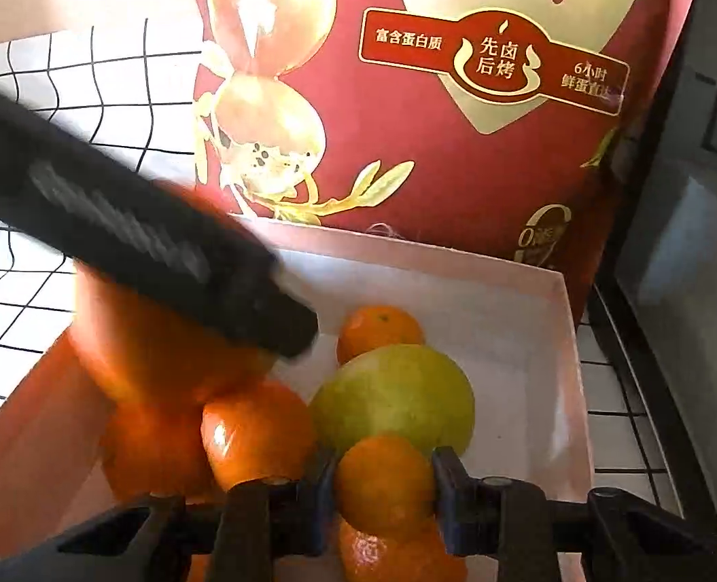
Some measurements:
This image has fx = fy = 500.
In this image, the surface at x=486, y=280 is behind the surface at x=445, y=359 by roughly 4.4 cm.
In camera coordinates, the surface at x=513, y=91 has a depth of 19.7 cm.
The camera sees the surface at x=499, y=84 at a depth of 19.7 cm.
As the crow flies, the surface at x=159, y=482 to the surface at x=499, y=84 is 20.3 cm.
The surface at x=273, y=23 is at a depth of 21.7 cm.
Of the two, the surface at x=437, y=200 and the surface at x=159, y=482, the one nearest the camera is the surface at x=159, y=482.
